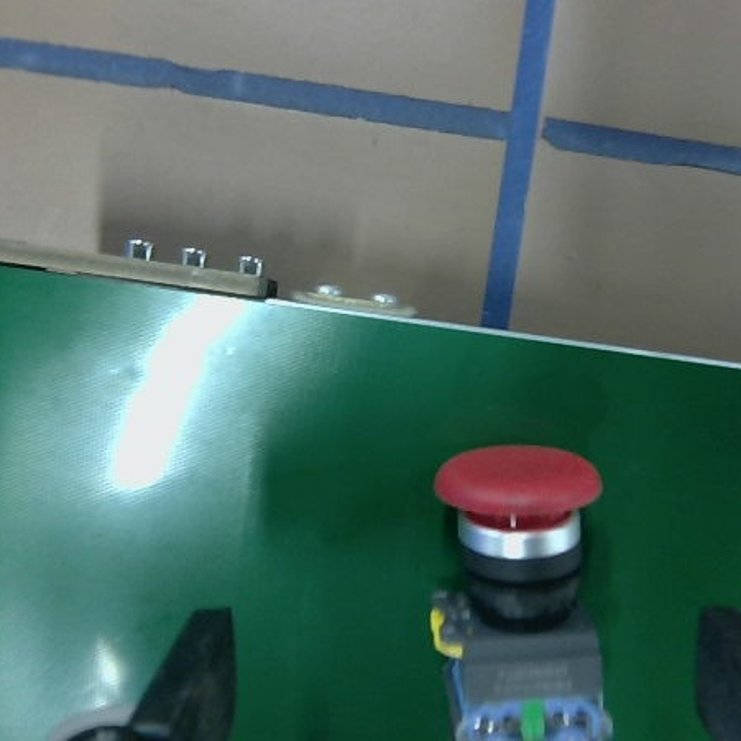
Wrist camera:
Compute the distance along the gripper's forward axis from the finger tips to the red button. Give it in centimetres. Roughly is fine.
about 3 cm

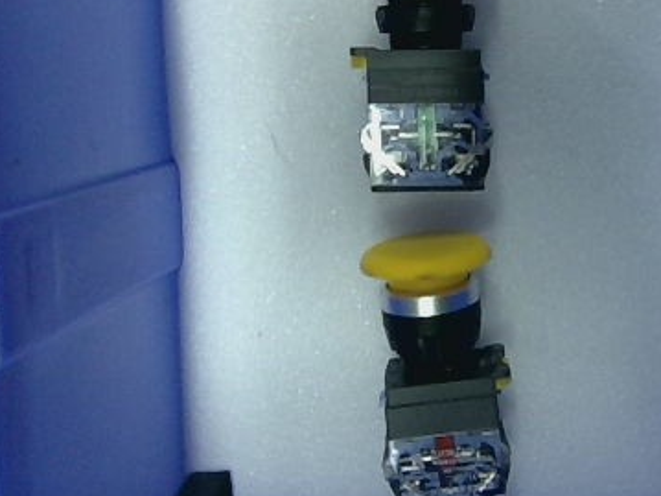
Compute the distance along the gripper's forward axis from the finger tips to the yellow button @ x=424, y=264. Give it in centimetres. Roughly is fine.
about 8 cm

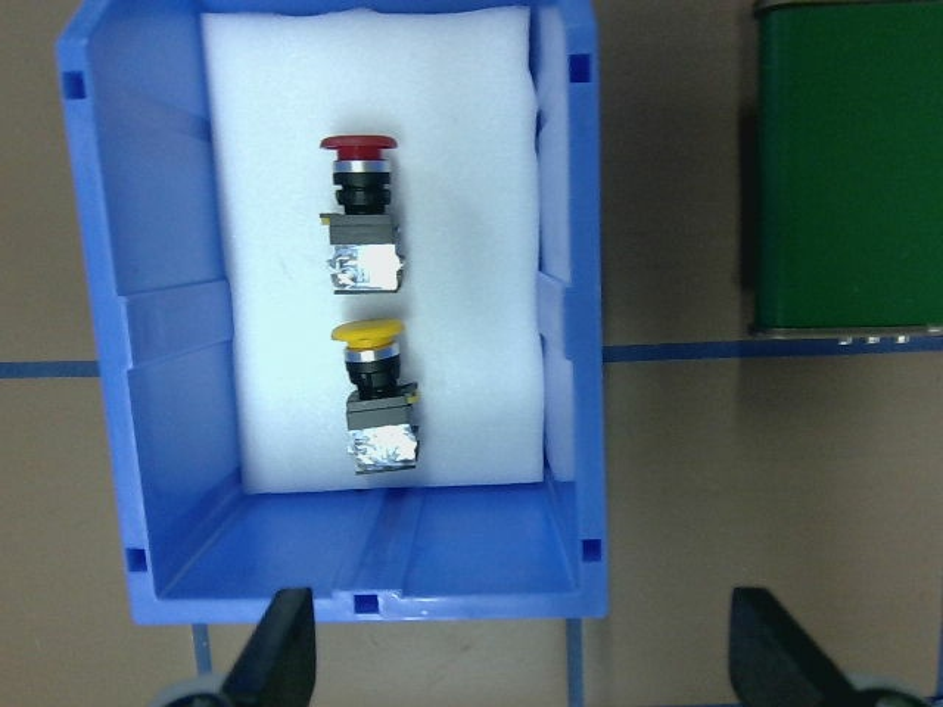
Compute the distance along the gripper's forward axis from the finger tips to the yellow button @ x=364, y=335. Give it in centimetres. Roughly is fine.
about 19 cm

